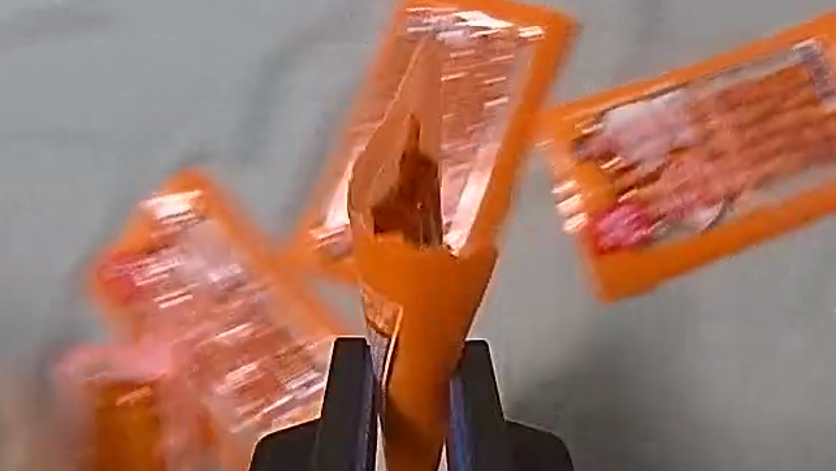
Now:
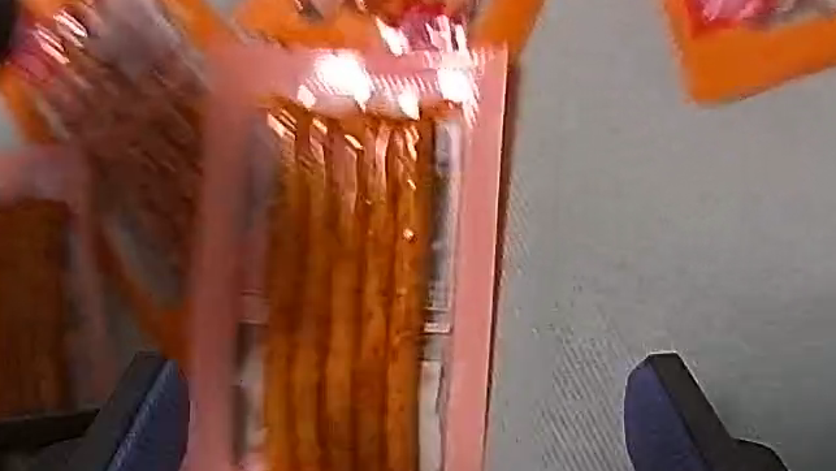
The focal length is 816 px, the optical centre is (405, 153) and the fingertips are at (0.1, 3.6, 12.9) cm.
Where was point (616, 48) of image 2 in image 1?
[547, 267]
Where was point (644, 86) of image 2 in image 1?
[565, 293]
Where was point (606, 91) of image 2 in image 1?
[548, 297]
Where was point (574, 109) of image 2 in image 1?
[518, 313]
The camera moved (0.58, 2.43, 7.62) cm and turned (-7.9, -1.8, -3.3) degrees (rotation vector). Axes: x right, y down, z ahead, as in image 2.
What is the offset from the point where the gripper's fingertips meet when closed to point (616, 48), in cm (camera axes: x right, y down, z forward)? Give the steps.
Match in image 1: (547, 267)
Lens distortion: small
With the camera's turn undone = (547, 267) rotated by (7.9, 1.8, 3.3) degrees = (568, 163)
Disparity in y = 163 - 48 = 115 px
Pixels from centre = 163 - 153 = 10 px
Depth = (focal length * move down - pixels from centre * move ahead) / disparity = (816 * 2.43 - 10 * 7.62) / 115 = (1982.88 - 76.2) / 115 = 1906.68 / 115 = 16.6 cm
Right of the camera ≈ 4.4 cm
Down from the camera ≈ -2.2 cm
From the fingertips = (right, down, depth) - fingertips = (4.4, -2.2, 16.6) - (0.1, 3.6, 12.9) = (4.3, -5.8, 3.7) cm
Would the fingertips close on that exact spot? no
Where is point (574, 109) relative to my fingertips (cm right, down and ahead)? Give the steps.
Match in image 1: (518, 313)
Lens distortion: small
With the camera's turn undone = (518, 313) rotated by (7.9, 1.8, 3.3) degrees = (536, 206)
Disparity in y = 206 - 109 = 97 px
Pixels from centre = 206 - 153 = 53 px
Depth = (focal length * move down - pixels from centre * move ahead) / disparity = (816 * 2.43 - 53 * 7.62) / 97 = (1982.88 - 403.86) / 97 = 1579.02 / 97 = 16.3 cm
Right of the camera = (x - centre x) * depth / focal length = (574 - 405) * 16.3 / 816 = 3.4 cm
Down from the camera = (y - centre y) * depth / focal length = (109 - 153) * 16.3 / 816 = -0.9 cm
From the fingertips = (right, down, depth) - fingertips = (3.4, -0.9, 16.3) - (0.1, 3.6, 12.9) = (3.3, -4.5, 3.4) cm
Would the fingertips close on that exact spot? no
